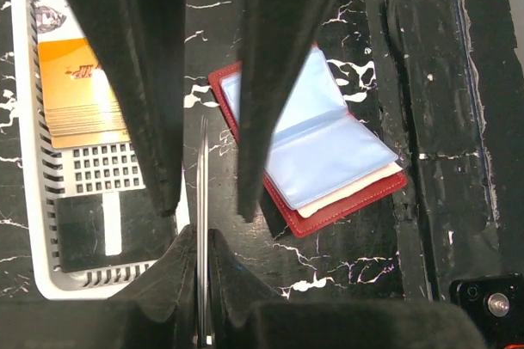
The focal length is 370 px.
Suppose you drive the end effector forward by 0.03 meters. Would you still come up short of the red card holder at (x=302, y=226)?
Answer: yes
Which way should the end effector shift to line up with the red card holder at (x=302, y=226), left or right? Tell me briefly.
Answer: From what I can see, right.
